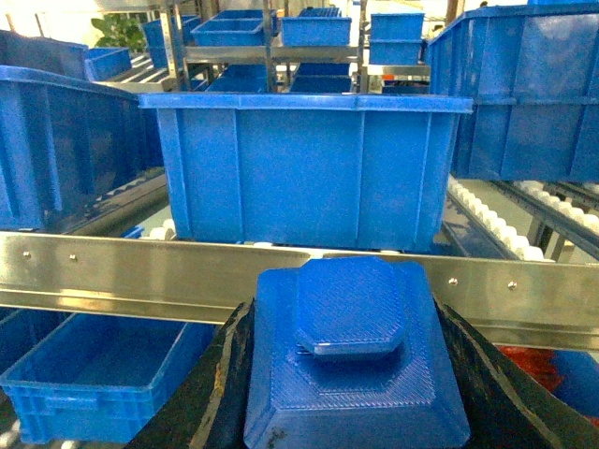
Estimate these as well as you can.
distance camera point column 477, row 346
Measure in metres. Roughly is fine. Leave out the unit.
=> 0.07
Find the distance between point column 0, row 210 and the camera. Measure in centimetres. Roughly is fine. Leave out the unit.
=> 42
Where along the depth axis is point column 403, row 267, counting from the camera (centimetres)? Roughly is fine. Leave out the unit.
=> 9
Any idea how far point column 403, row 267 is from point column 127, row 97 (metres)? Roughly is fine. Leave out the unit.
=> 0.71
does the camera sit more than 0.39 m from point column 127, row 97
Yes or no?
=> Yes.
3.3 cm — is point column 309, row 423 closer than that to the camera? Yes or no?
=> No.
